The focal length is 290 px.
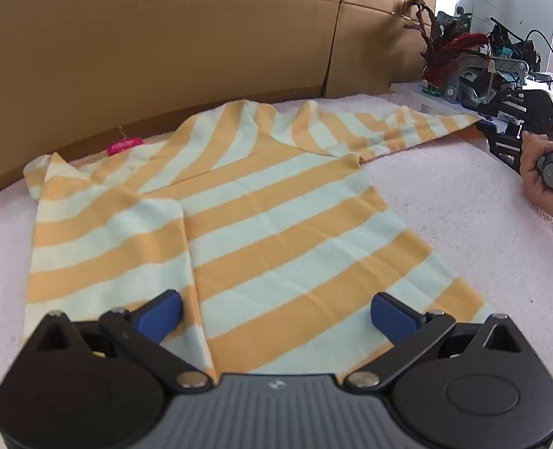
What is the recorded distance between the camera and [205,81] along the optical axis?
30.1 cm

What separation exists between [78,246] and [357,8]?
1.445ft

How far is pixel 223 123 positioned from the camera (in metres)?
0.290

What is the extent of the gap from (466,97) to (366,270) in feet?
1.502

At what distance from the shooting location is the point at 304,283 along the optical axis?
0.152 meters

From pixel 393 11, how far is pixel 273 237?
0.451 metres

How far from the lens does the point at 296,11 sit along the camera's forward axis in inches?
11.47

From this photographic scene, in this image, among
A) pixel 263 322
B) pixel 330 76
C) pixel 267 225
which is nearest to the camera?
pixel 263 322

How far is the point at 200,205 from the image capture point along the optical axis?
0.198 m

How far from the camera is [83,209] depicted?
18.8 cm

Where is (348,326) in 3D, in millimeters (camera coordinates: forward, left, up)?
(134, -35, -49)

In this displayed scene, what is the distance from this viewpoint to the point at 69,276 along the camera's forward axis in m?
0.146

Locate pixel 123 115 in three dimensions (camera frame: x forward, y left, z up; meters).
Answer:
(0.272, 0.164, 0.117)

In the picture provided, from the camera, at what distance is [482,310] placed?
135 mm

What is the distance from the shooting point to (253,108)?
1.020ft

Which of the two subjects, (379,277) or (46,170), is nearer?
(379,277)

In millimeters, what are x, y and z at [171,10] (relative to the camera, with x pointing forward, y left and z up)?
(222, 105, 213)

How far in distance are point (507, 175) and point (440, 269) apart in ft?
0.681

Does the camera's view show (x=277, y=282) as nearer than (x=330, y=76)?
Yes

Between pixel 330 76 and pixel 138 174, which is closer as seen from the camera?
pixel 138 174

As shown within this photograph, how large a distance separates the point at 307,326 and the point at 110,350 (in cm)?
8.8

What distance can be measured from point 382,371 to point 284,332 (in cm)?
7.3

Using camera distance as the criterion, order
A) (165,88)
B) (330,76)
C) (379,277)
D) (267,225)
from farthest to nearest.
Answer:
1. (330,76)
2. (165,88)
3. (267,225)
4. (379,277)
